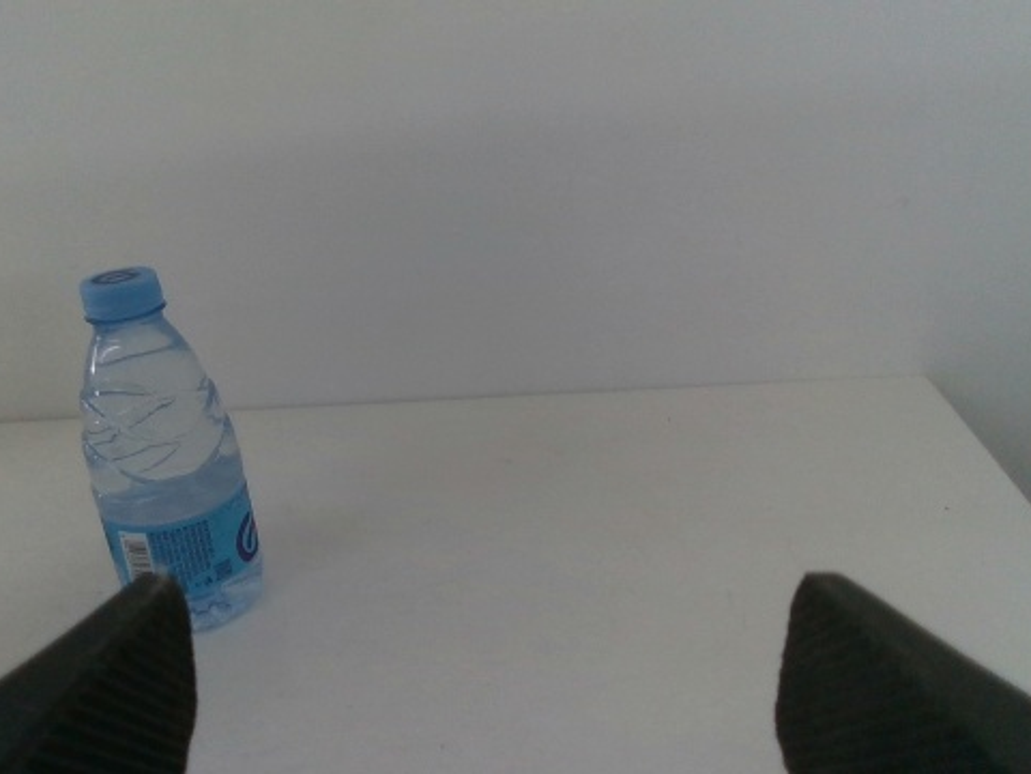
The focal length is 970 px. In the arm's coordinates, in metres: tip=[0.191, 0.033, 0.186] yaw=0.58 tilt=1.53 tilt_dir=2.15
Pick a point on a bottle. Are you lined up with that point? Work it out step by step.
Bottle: at (170, 493)
Going straight down, the gripper lands: below the picture
Gap right in the picture ≈ -0.129 m
Gap up in the picture ≈ 0.266 m
Picture right, in the arm's axes = (cos(yaw), sin(yaw)) = (cos(0.58), sin(0.58)) = (0.836, 0.548)
Picture up, in the arm's axes = (-sin(yaw), cos(yaw)) = (-0.548, 0.836)
Move = gap right · picture right + gap up · picture up = -0.129 · (0.836, 0.548) + 0.266 · (-0.548, 0.836) = (-0.254, 0.152) m
New position = tip + move = (0.191, 0.033) + (-0.254, 0.152) = (-0.063, 0.185) m
Distance to move = √((-0.254)² + 0.152²) = 0.296 m
Lined up (within 0.02 m)? 0.296 ≥ 0.02, so no
